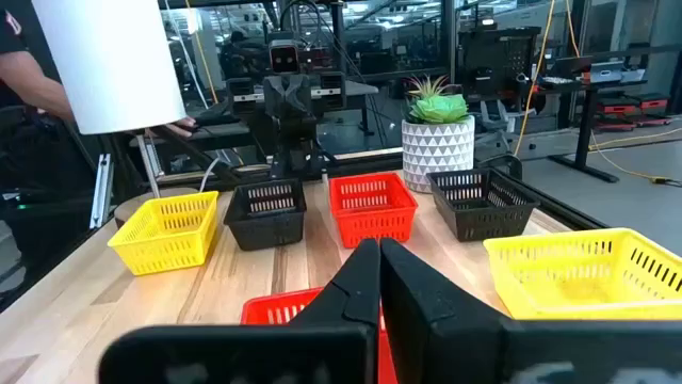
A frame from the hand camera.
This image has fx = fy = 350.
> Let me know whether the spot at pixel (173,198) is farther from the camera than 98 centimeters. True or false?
False
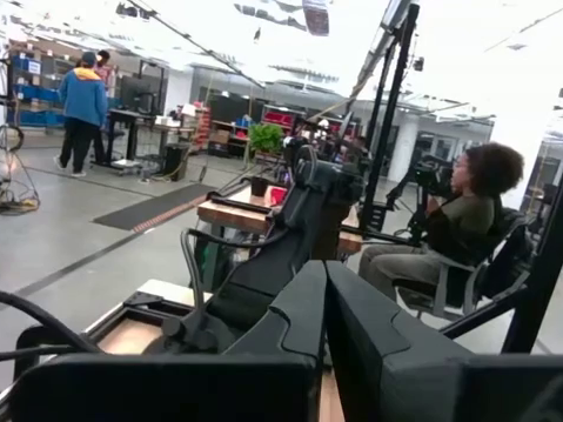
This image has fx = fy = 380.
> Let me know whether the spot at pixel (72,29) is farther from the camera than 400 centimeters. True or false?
True
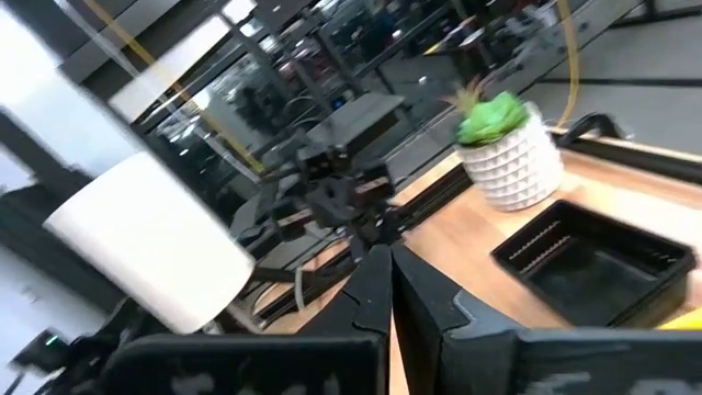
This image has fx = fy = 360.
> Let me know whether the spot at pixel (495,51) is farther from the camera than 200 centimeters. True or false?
True
